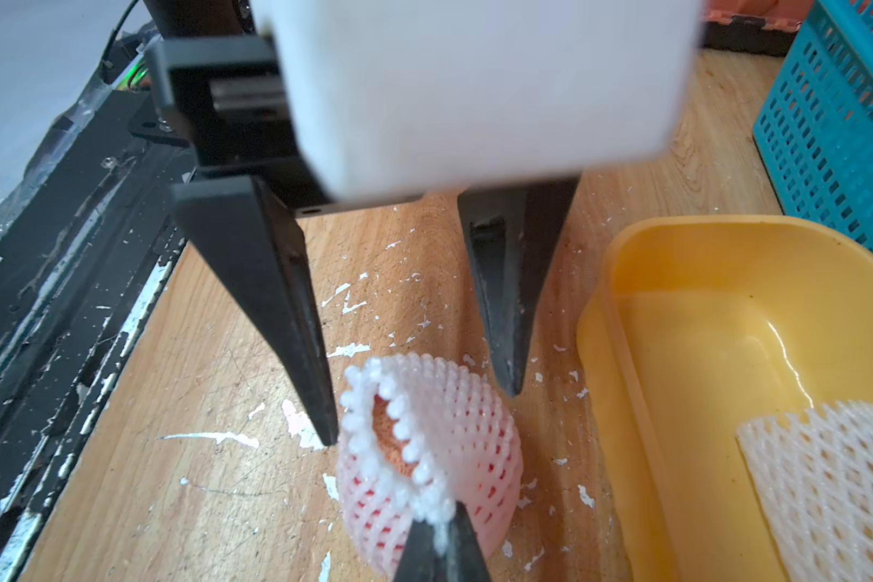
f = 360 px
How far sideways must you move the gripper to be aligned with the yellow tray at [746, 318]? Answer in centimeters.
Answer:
right by 21 cm
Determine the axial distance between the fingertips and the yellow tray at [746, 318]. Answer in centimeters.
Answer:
16 cm
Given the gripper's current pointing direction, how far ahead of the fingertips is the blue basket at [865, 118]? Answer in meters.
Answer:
0.19 m
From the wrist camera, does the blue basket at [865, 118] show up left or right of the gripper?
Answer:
right
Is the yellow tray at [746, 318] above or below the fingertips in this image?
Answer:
above
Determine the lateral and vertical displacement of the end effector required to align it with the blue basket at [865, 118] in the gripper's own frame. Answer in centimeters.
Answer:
right by 26 cm, then up by 9 cm
